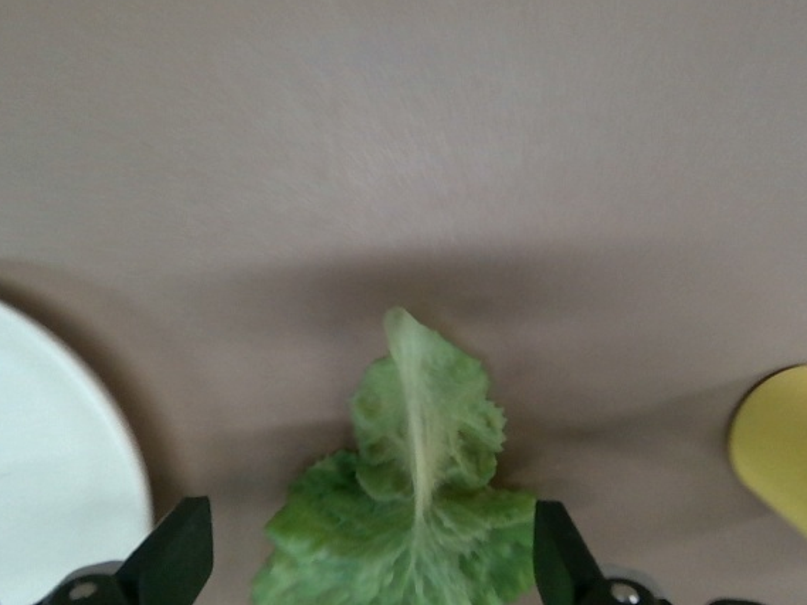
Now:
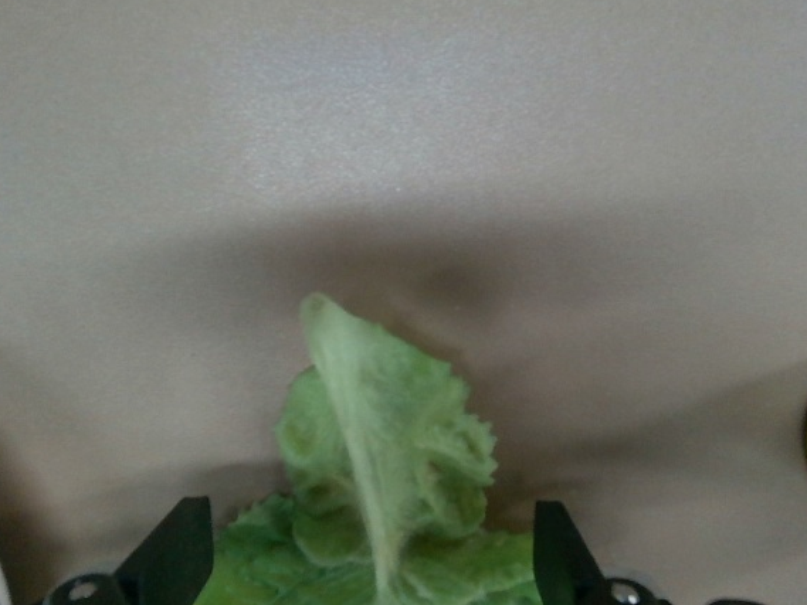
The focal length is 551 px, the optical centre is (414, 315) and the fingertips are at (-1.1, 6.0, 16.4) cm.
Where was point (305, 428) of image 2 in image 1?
[372, 401]
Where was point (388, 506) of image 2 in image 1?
[430, 458]
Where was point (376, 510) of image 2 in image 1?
[422, 460]
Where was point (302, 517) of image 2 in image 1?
[363, 466]
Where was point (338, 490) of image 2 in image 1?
[392, 447]
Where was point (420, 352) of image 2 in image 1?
[461, 352]
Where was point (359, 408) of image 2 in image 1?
[419, 386]
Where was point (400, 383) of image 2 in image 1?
[447, 372]
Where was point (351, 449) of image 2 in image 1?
[410, 414]
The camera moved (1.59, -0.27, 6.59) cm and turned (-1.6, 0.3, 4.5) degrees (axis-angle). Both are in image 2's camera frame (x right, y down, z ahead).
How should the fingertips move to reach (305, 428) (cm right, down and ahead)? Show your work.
Match in image 1: (372, 401)
Lens distortion: small
With the camera's turn undone = (372, 401) rotated by (1.6, -0.3, -4.5) degrees = (376, 388)
Disparity in x = 376 − 305 = 71 px
Pixels from centre = 376 − 414 = -38 px
Depth = (focal length × move right − pixels from centre × move ahead) / disparity = (551 × 1.59 − (-38) × 6.59) / 71 = (876.09 − (-250.42)) / 71 = 1126.51 / 71 = 15.9 cm
Right of the camera = (x − centre x) × depth / focal length = (305 − 414) × 15.9 / 551 = -3.1 cm
Down from the camera = (y − centre y) × depth / focal length = (428 − 315) × 15.9 / 551 = 3.3 cm
Offset = (right, down, depth) − fingertips = (-3.1, 3.3, 15.9) − (-1.1, 6.0, 16.4) = (-2.0, -2.7, -0.5) cm
Between the fingers? no
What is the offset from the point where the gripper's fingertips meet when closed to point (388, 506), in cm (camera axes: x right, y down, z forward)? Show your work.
Match in image 1: (430, 458)
Lens distortion: small
With the camera's turn undone = (430, 458) rotated by (1.6, -0.3, -4.5) degrees = (438, 440)
Disparity in y = 440 − 506 = -66 px
Pixels from centre = 440 − 315 = 125 px
Depth = (focal length × move down − pixels from centre × move ahead) / disparity = (551 × (-0.27) − 125 × 6.59) / (-66) = (-148.77 − 823.75) / (-66) = -972.52 / (-66) = 14.7 cm
Right of the camera = (x − centre x) × depth / focal length = (388 − 414) × 14.7 / 551 = -0.7 cm
Down from the camera = (y − centre y) × depth / focal length = (506 − 315) × 14.7 / 551 = 5.1 cm
Offset = (right, down, depth) − fingertips = (-0.7, 5.1, 14.7) − (-1.1, 6.0, 16.4) = (0.4, -0.9, -1.7) cm
Between the fingers? maybe
